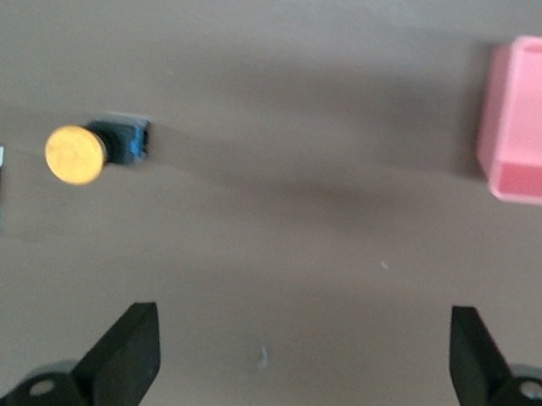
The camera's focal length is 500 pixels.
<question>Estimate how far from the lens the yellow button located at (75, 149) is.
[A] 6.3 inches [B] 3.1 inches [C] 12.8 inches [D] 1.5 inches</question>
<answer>C</answer>
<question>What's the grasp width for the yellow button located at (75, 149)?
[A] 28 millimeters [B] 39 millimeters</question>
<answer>B</answer>
